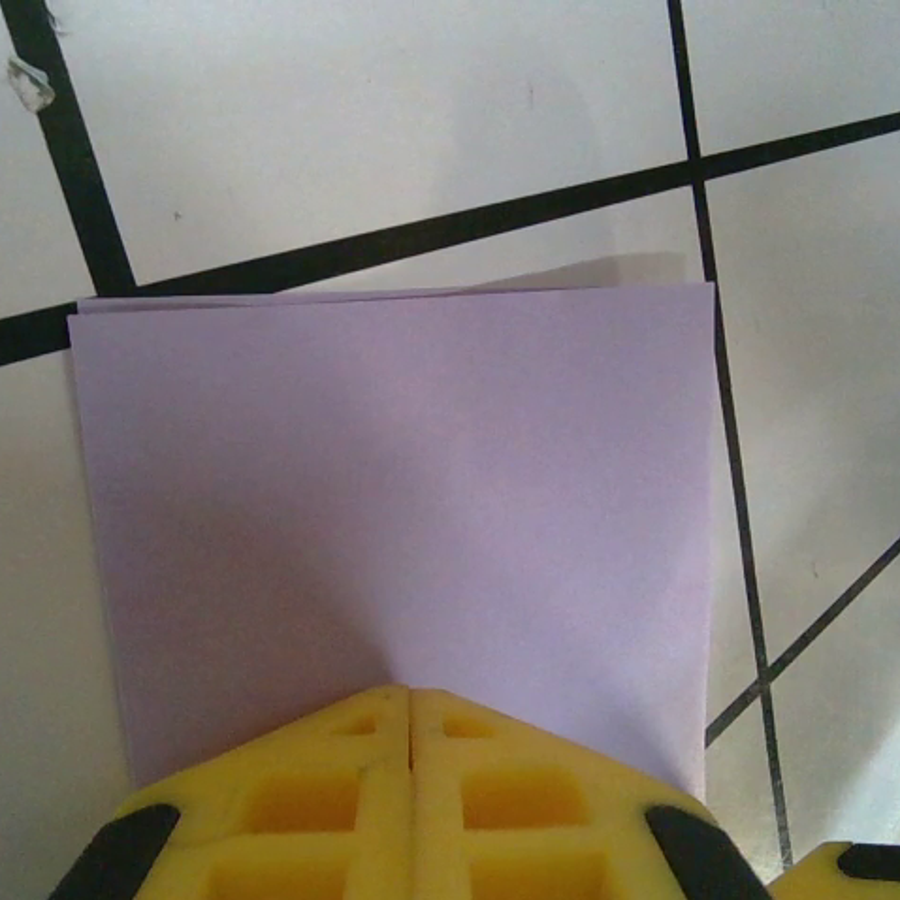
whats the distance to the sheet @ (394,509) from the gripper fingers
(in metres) I'd put it at 0.028 metres.
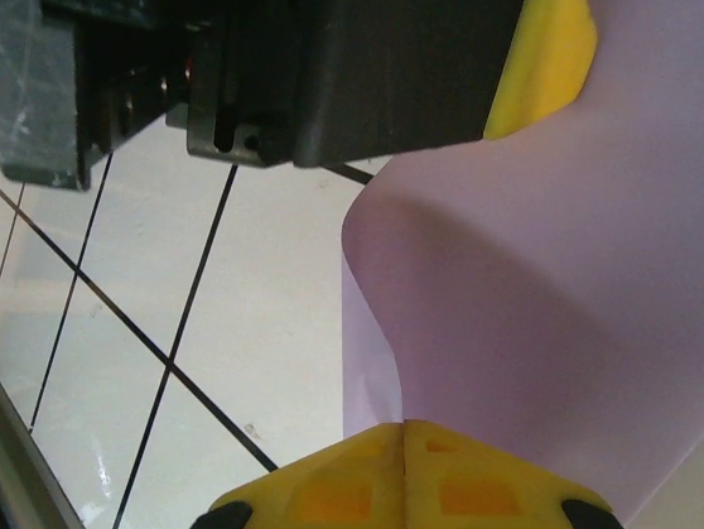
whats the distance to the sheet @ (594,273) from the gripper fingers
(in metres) I'd put it at 0.059 metres.
